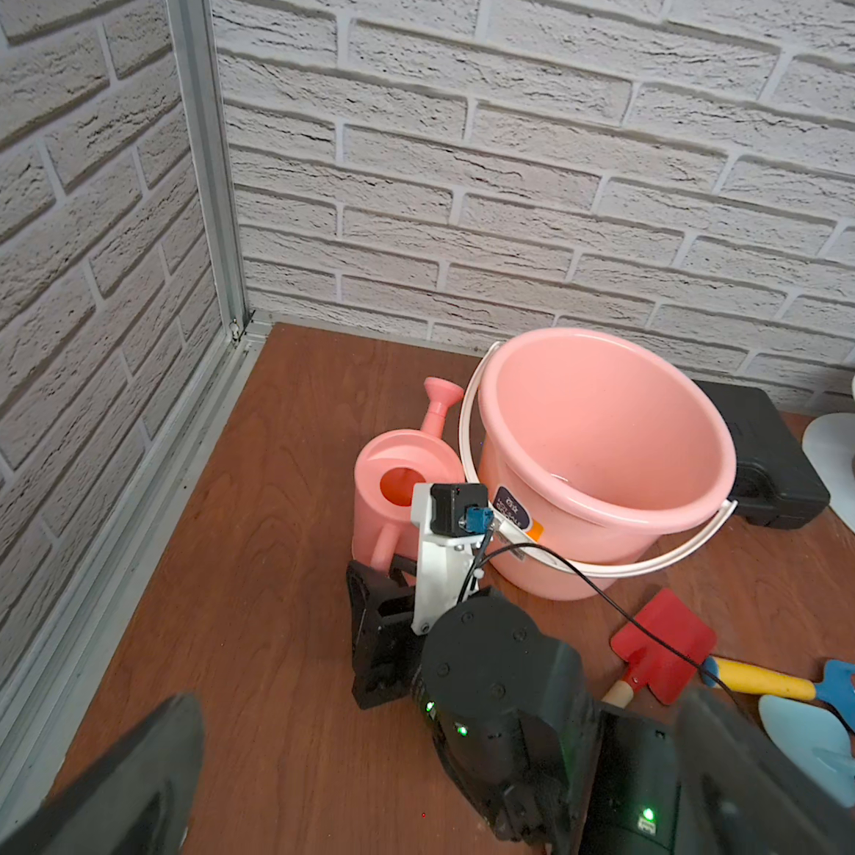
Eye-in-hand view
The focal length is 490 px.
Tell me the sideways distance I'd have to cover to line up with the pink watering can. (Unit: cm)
Left: 3 cm
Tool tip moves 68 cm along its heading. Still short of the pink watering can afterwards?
No
